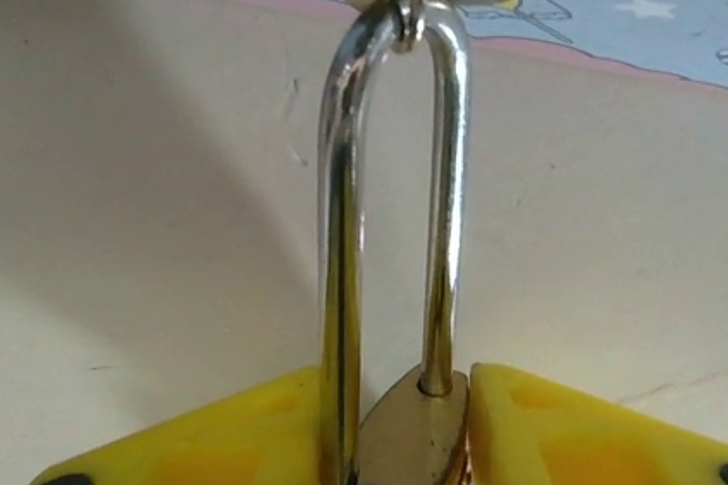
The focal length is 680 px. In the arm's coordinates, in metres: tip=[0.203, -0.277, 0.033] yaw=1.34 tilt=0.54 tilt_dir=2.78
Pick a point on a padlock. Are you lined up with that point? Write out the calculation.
Padlock: at (396, 470)
Where the gripper would land: (406, 396)
Error right in the image ~ -0.002 m
Error up in the image ~ -0.005 m
Image right, in the arm's axes = (cos(yaw), sin(yaw)) = (cos(1.34), sin(1.34)) = (0.229, 0.973)
Image up, in the arm's axes = (-sin(yaw), cos(yaw)) = (-0.973, 0.229)
Move = error right * image right + error up * image up = -0.002 * (0.229, 0.973) + (-0.005) * (-0.973, 0.229) = (0.004, -0.003) m
New position = tip + move = (0.203, -0.277) + (0.004, -0.003) = (0.207, -0.280) m
Length of the move = sqrt(0.004**2 + (-0.003)**2) = 0.005 m
Lined up (within 0.02 m)? 0.005 < 0.02, so yes
